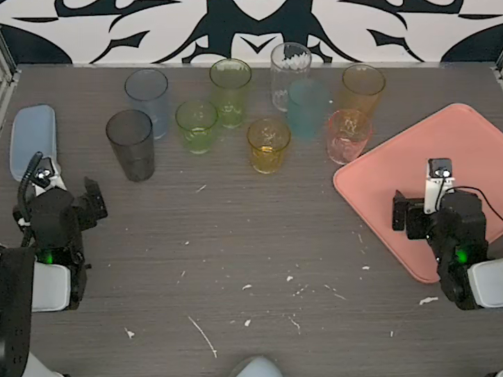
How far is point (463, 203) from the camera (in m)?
0.759
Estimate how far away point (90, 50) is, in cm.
125.6
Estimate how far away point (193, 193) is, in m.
1.034
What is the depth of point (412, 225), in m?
0.890
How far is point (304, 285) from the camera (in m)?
0.909
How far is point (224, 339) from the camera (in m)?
0.851
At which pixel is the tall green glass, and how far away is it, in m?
(230, 78), 1.039 m
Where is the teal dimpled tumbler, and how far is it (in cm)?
(309, 105), 106.9 cm
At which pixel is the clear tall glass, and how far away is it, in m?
(290, 60), 1.185 m
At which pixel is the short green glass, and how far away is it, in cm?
(192, 114), 102.8 cm
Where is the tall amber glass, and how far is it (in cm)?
(363, 85), 102.3 cm
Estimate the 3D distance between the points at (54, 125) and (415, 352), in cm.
80.4
